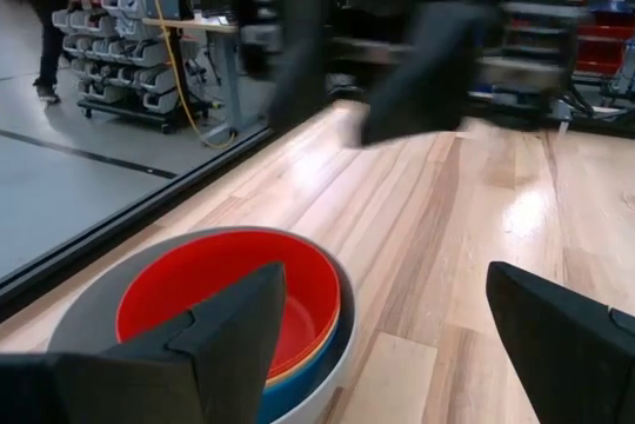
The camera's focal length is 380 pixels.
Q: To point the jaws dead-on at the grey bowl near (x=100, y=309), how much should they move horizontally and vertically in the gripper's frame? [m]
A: Left by 0.152m, then down by 0.066m
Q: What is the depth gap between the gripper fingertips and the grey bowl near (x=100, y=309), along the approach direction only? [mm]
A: 83mm
